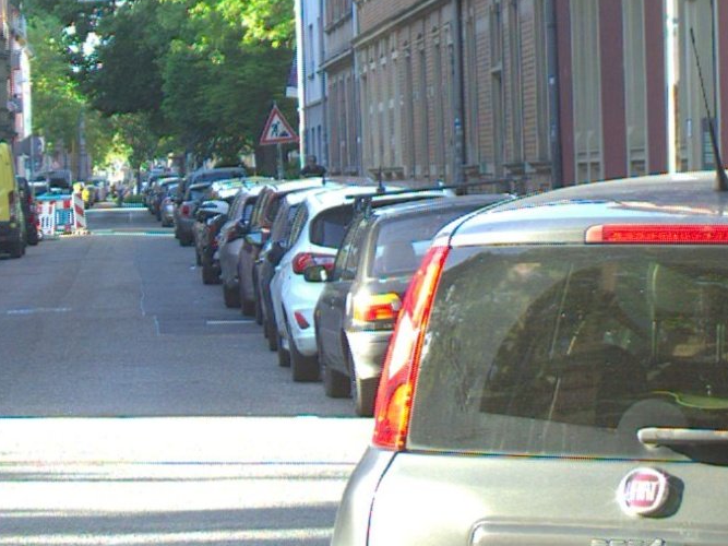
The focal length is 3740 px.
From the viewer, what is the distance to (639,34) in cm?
3945

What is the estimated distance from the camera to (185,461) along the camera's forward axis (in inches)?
809

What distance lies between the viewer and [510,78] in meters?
54.7

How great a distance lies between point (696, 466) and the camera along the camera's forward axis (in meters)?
6.98

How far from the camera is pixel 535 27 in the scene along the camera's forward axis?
168ft

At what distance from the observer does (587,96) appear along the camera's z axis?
43647mm

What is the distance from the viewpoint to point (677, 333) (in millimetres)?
7128

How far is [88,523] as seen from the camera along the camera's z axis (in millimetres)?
16349
